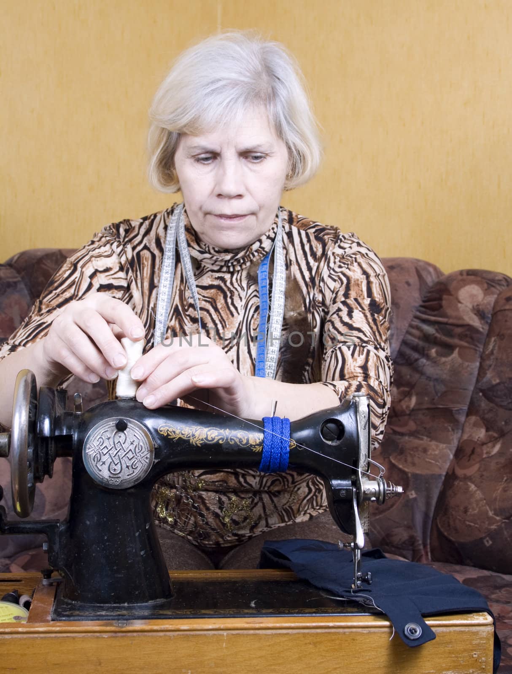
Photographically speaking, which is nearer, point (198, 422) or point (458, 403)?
point (198, 422)

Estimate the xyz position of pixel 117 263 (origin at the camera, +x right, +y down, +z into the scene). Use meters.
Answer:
(-0.28, -0.14, 1.48)

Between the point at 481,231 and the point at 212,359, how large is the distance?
5.24 feet

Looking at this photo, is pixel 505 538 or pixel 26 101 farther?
pixel 26 101

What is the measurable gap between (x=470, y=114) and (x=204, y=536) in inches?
63.4

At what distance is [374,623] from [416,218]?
5.93ft

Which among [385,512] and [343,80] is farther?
[343,80]

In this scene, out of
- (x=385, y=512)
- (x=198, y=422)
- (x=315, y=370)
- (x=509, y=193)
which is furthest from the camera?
(x=509, y=193)

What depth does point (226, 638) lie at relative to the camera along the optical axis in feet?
2.63

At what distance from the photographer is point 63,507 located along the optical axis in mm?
1886

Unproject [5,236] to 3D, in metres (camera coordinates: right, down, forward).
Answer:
(-0.84, -0.34, 2.49)

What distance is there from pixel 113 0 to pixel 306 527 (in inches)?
78.4

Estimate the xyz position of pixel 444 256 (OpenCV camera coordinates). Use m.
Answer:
(0.61, -0.26, 2.40)

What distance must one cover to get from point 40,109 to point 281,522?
1.73 m

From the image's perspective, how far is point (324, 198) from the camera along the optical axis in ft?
8.50

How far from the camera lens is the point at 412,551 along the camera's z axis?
5.96ft

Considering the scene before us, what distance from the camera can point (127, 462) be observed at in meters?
0.89

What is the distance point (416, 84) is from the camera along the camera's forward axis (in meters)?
2.40

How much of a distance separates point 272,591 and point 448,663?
0.75ft

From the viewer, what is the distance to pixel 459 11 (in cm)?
230

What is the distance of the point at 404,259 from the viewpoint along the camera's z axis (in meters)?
2.13

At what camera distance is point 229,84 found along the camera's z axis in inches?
52.5

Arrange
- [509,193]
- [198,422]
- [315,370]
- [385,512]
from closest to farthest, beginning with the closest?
[198,422] → [315,370] → [385,512] → [509,193]
